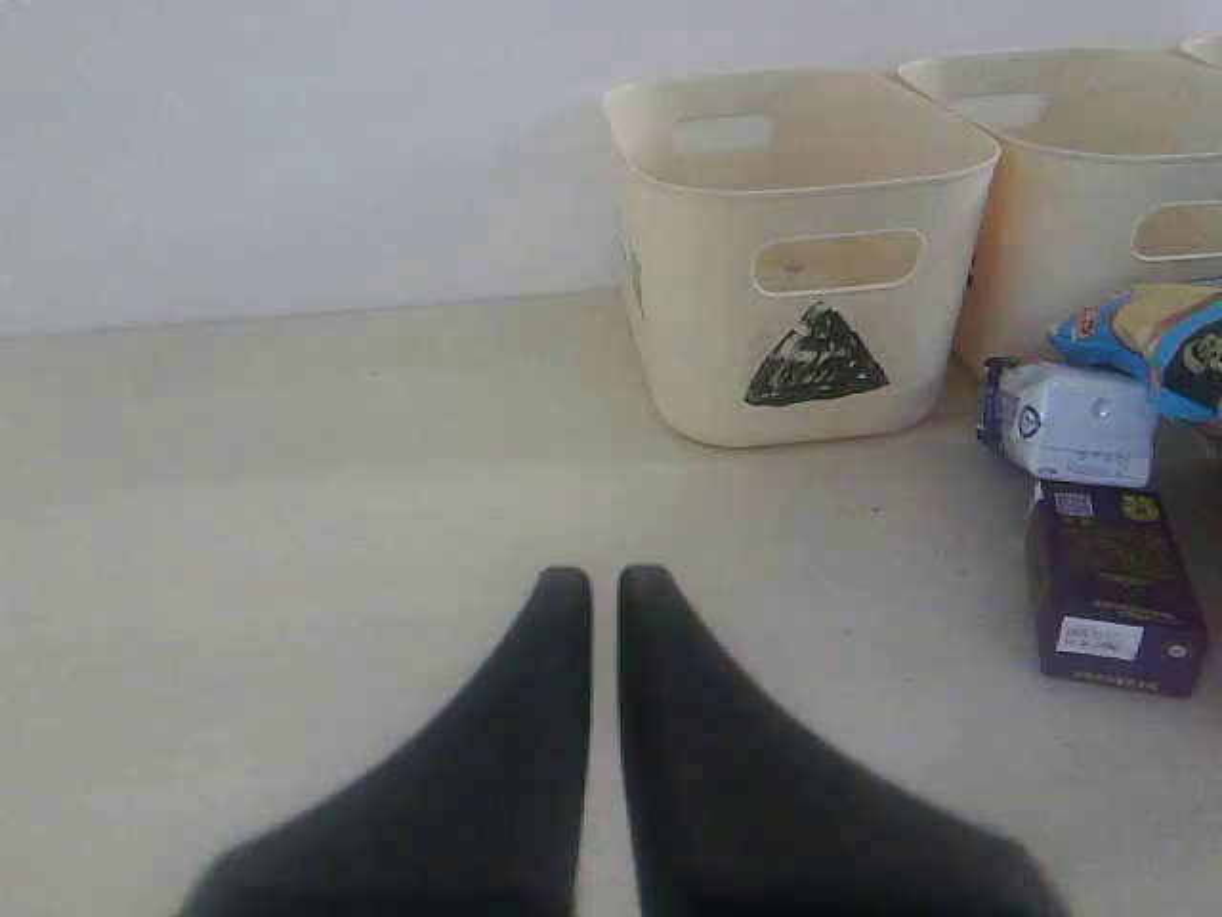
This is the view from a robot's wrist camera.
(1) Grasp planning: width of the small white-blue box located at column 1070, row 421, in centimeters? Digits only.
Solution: 4.6
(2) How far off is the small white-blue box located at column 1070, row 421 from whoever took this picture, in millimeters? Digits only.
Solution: 380
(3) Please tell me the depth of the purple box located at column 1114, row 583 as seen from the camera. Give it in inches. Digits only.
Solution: 13.5
